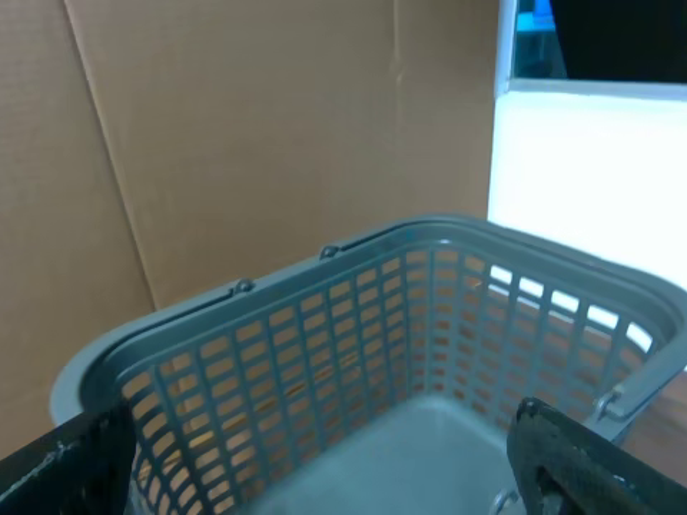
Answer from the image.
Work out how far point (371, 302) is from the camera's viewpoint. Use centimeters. 51.1cm
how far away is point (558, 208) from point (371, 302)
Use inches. 16.6in
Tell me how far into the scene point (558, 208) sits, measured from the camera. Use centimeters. 76.1cm
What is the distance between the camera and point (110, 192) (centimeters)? 42.8cm
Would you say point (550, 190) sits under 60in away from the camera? yes
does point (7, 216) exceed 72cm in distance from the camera no
